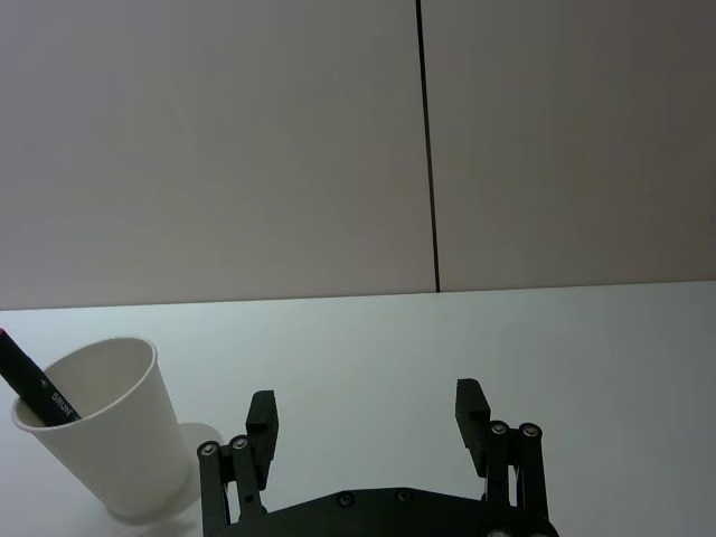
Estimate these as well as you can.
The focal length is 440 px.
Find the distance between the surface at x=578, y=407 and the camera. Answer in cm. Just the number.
37.5
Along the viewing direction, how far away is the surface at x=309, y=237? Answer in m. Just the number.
0.516
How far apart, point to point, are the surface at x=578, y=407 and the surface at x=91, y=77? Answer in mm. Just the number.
562
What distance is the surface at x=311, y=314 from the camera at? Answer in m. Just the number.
0.530
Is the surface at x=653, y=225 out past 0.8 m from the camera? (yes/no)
no
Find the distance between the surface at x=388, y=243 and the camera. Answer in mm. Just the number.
507
